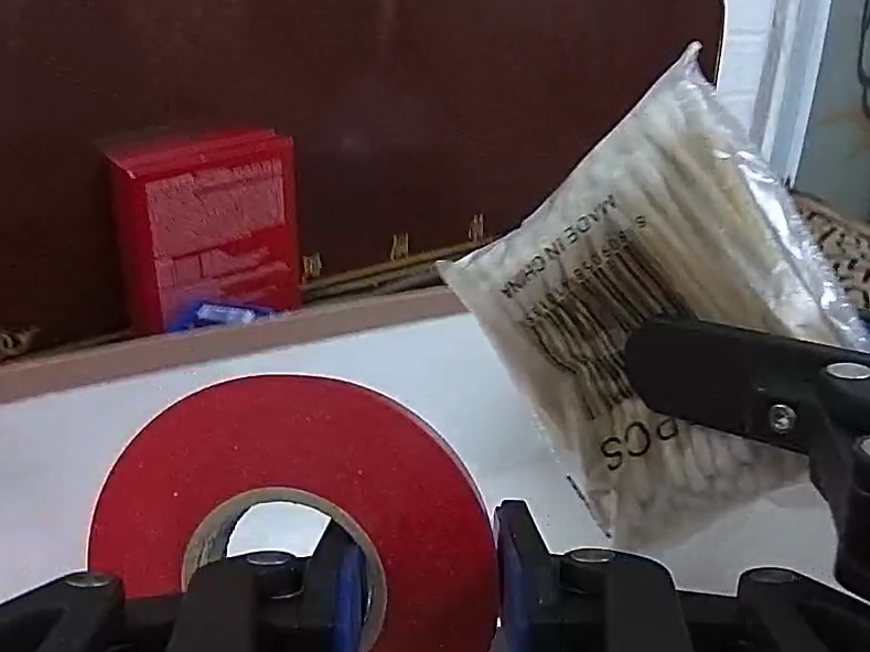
[request] Which way does the red carton at x=205, y=223 need to move, left or right, to be horizontally centred in the photo?
[reply] right
[request] With the red carton at x=205, y=223 as the destination, does the red tape roll travel closer to the camera or farther from the camera?
[reply] farther
[request] If the robot picked up the red tape roll, which way would it have to carry it in the image to reach the red carton at x=205, y=223, down or up?
[reply] up
[request] Is the width of the red carton at x=205, y=223 small enough for fingers that open to 6 cm?
[reply] no
[request] Camera stays still; the red tape roll moves. Right or left to be horizontally centred?
[reply] right
